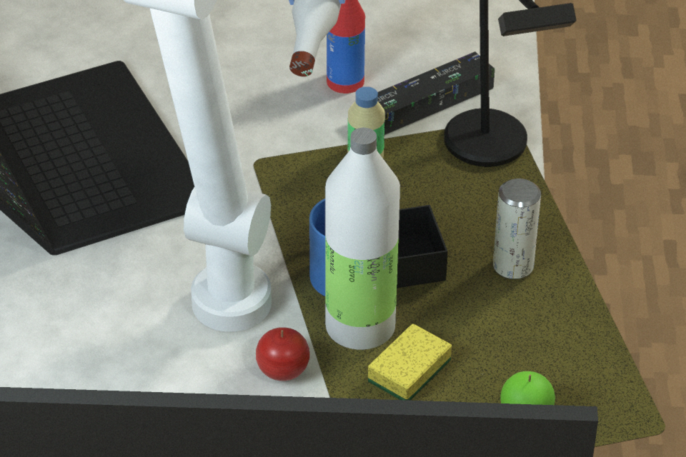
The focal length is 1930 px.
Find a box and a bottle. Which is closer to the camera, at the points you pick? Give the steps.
Box: pixel (432, 91), depth ≈ 272.2 cm
Bottle: pixel (361, 245), depth ≈ 228.6 cm
Comparison: 228.6 < 272.2
Answer: bottle
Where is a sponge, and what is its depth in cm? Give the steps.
Location: (409, 363)
Edge pixels: (383, 389), (436, 336)
Size in pixels = √((436 - 383)² + (389 - 336)²) = 75 px
Real size ≈ 9.7 cm
Depth = focal length · real size / size in pixels = 1930 · 9.7 / 75 = 249.6 cm
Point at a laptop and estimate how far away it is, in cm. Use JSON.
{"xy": [88, 160], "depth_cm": 264.9}
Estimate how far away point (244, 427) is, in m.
2.007
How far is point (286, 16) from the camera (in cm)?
291.4
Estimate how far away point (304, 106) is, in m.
2.758
